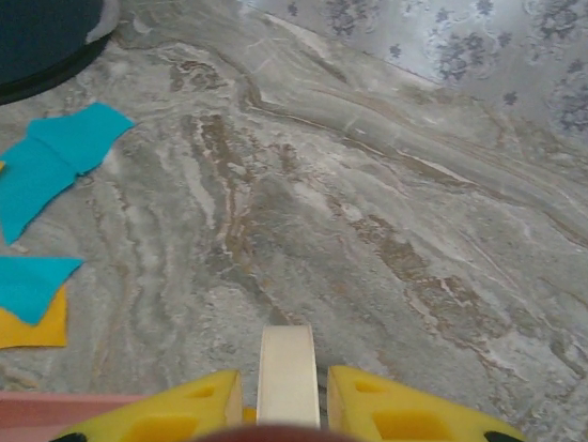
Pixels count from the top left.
What's the depth to the spot at <563, 137> (cm)? Use a full sentence.
The image puts the spot at <563, 137> at a depth of 39.1 centimeters.
Now determine: the dark blue bin at pixel <11, 26> or the slim cream strip at pixel <289, 347>, which is farther from the camera? Use a full sentence.
In this photo, of the dark blue bin at pixel <11, 26> and the slim cream strip at pixel <289, 347>, the more distant one is the dark blue bin.
How far does the spot at <137, 132> lie from the point of view of this shot (cm)? Tell me briefly.
The spot at <137, 132> sits 33.2 centimeters from the camera.
distance camera the spot at <302, 132>
In cm, please. Use a full sentence.
The camera is separated from the spot at <302, 132> by 35.5 centimeters.
